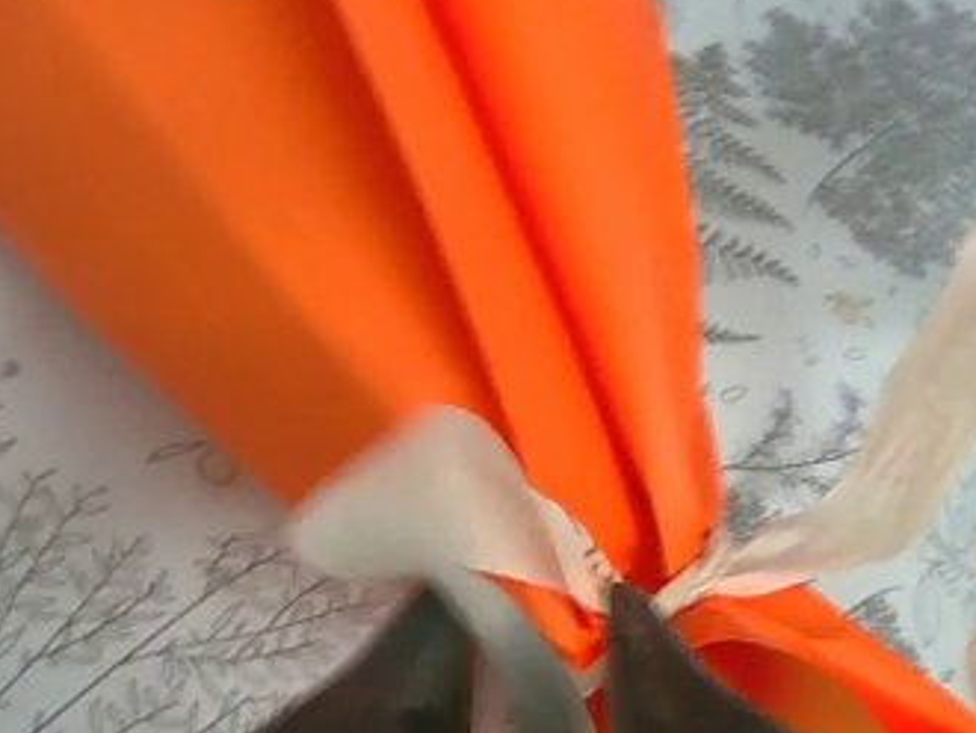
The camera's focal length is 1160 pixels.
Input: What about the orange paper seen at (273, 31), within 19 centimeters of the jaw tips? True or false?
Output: True
